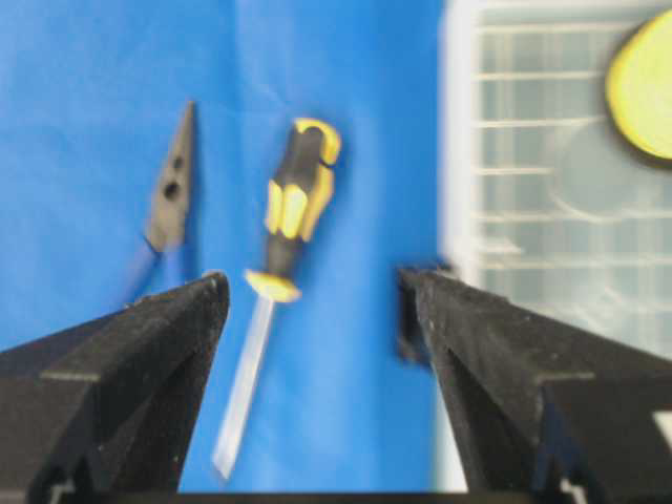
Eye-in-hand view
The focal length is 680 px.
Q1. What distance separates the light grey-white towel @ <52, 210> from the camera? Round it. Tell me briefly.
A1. I don't see any light grey-white towel in this image.

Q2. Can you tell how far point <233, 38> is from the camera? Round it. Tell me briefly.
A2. From the viewpoint of this photo, point <233, 38> is 0.35 m away.

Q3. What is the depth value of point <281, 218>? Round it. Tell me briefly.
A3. The camera is separated from point <281, 218> by 0.32 m.

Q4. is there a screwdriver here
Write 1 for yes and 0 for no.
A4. 1

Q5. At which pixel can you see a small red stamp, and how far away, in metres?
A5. There isn't a small red stamp in this view.

